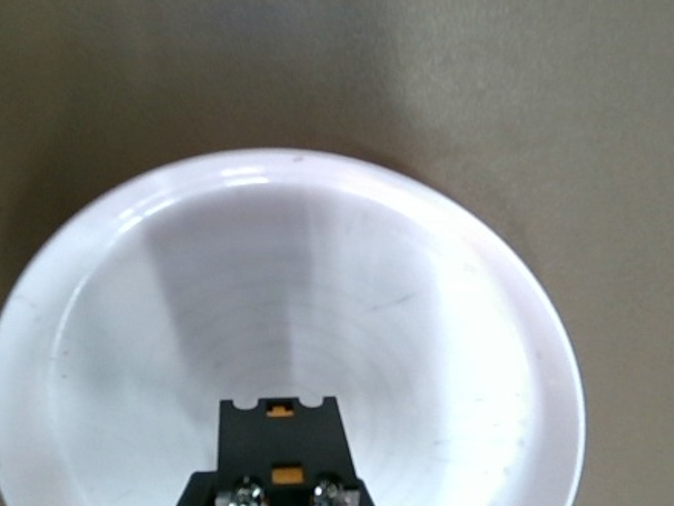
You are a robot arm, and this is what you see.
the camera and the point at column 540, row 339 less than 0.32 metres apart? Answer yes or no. Yes
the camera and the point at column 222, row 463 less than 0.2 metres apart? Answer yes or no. Yes
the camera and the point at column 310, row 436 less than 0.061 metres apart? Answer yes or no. No
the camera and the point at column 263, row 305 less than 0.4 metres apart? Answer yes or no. Yes
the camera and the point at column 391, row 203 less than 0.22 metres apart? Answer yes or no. Yes
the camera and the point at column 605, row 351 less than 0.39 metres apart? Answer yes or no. Yes
